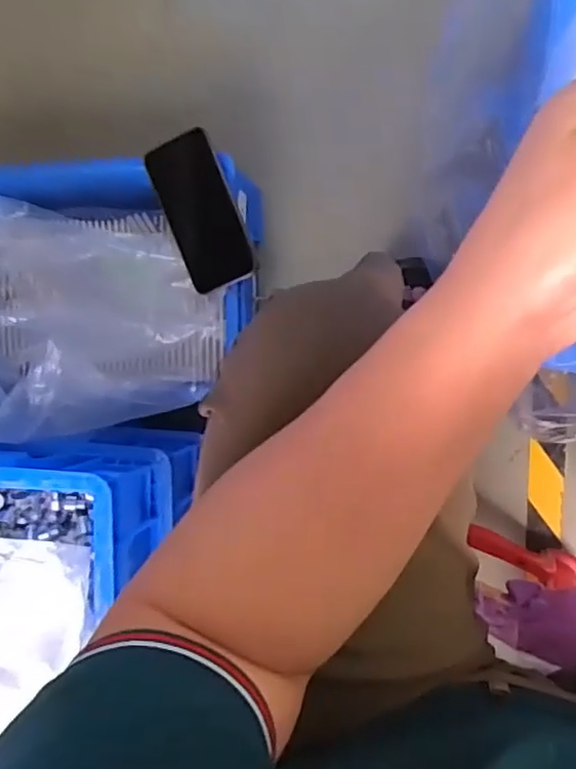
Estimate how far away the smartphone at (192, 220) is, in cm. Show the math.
Opposite edges: (171, 139), (230, 282)
True span across the view: about 16.6 cm
Span in the image = sqrt((230 - 171)^2 + (282 - 139)^2) = 155 px
Focal length: about 610 px
Distance from the camera = focal length * true span / span in the image = 610 * 16.6 / 155 = 65.3 cm
